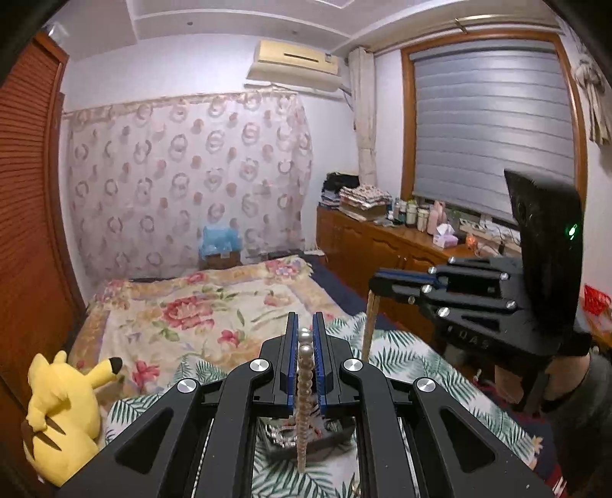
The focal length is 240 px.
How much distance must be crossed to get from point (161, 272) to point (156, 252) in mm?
192

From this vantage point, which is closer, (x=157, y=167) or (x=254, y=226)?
(x=157, y=167)

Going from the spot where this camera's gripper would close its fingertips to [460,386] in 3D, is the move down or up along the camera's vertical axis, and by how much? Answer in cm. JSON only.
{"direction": "down", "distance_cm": 22.2}

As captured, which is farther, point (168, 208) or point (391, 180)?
point (391, 180)

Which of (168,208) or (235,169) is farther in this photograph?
(235,169)

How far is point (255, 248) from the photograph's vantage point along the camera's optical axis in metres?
2.183

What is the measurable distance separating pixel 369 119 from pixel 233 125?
123.5 centimetres

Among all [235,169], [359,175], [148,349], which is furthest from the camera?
[359,175]

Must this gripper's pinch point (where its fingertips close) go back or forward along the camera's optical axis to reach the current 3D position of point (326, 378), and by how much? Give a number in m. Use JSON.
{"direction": "back", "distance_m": 0.054}

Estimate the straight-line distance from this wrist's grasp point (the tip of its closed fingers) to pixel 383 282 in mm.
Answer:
75

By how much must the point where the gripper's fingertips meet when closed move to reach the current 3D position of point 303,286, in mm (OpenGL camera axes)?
(-15, -109, -1194)

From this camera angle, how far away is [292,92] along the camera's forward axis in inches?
70.43

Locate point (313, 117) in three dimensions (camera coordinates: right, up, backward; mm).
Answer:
(73, 1394, -1983)

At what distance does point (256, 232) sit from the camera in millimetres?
2148

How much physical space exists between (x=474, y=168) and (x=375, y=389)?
1.833 metres

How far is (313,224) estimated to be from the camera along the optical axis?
94.76 inches

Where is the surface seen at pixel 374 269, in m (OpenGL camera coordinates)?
(0.525, -0.069, -1.749)

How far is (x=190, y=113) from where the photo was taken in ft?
4.928

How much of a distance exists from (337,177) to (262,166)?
0.700 meters

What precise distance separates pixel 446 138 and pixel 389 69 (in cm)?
92.2

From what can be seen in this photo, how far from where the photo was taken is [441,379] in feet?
1.252

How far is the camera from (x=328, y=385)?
0.073 metres

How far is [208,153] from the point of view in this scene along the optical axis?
1.718 meters

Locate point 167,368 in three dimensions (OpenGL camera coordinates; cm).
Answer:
(-49.1, -38.2, -67.0)

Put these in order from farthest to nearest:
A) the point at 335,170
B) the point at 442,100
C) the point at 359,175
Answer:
the point at 335,170, the point at 359,175, the point at 442,100

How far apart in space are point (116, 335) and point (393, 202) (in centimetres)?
213.9

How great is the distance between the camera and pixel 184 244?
1.878 m
